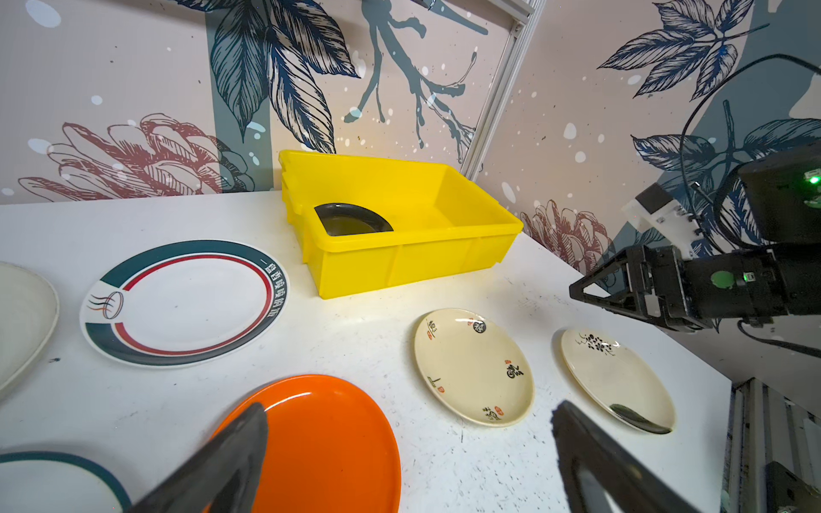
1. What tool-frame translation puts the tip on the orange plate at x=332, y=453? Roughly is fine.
0.06 metres left, 0.17 metres down and 0.09 metres forward in the gripper frame.
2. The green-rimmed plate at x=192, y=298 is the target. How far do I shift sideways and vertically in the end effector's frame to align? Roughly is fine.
The alignment correction needed for the green-rimmed plate at x=192, y=298 in the gripper frame is 0.24 metres left and 0.10 metres down.
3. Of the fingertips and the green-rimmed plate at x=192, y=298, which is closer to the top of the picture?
The green-rimmed plate at x=192, y=298 is nearer the top of the picture than the fingertips.
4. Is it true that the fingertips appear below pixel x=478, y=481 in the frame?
No.
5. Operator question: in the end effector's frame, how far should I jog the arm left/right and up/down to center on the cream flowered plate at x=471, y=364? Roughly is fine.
The sideways and vertical offset from the gripper's axis to the cream flowered plate at x=471, y=364 is 0.08 metres right and 0.20 metres down.
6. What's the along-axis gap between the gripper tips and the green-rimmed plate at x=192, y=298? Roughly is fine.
About 0.21 metres along the axis.
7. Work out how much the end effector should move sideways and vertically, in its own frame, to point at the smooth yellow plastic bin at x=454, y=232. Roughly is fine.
The alignment correction needed for the smooth yellow plastic bin at x=454, y=232 in the tool frame is 0.07 metres right and 0.08 metres down.
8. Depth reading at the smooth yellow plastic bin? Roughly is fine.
That's 0.42 metres.
